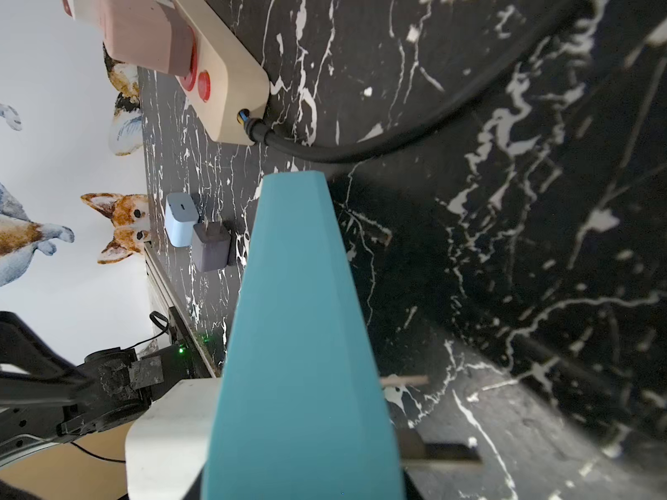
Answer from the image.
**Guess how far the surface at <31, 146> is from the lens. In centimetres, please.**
40.9

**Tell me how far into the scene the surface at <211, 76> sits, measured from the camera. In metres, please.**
0.163

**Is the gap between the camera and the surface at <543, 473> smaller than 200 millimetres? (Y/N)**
Y

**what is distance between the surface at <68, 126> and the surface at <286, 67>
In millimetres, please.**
511

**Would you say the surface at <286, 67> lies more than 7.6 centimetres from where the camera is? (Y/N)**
Y

